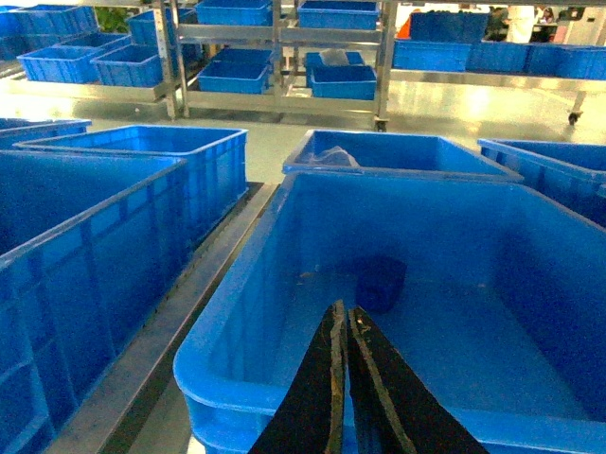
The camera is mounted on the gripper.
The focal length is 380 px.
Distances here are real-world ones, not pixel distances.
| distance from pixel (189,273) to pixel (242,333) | 33.5 centimeters. |
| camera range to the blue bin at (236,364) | 24.8 centimeters. |
